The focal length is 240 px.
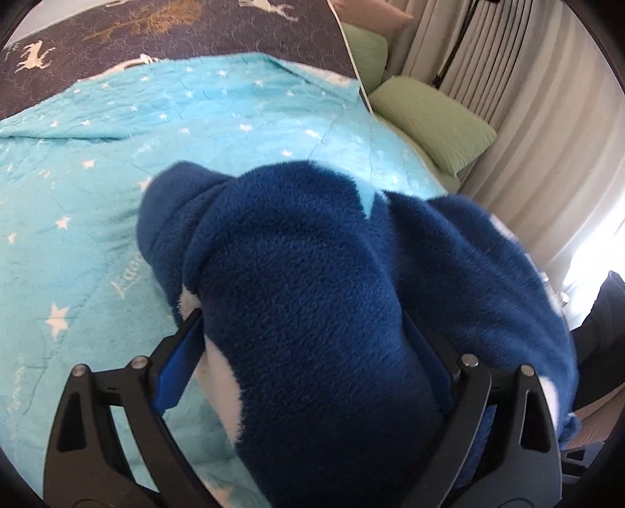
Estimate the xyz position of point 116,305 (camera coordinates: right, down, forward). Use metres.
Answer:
(-0.126, 0.038, 0.123)

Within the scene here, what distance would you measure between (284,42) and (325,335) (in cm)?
89.6

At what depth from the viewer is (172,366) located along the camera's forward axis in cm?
6.8

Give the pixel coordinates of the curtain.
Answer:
(527, 117)

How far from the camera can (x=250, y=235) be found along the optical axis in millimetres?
88

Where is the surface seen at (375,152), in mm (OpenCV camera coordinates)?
(143, -191, 440)

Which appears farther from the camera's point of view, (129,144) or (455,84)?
(455,84)

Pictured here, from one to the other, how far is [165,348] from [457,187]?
0.99m

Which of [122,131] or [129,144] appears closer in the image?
[129,144]

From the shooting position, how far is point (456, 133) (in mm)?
643

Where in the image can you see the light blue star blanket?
[97, 164]

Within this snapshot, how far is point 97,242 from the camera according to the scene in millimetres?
144

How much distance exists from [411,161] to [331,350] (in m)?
0.58

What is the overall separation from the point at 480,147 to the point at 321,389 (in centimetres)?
92.1

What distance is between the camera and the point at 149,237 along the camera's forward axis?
0.12m

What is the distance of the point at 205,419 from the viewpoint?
0.10 m

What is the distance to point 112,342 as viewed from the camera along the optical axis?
0.353 feet

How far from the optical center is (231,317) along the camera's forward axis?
0.08m

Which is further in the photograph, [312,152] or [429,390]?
[312,152]
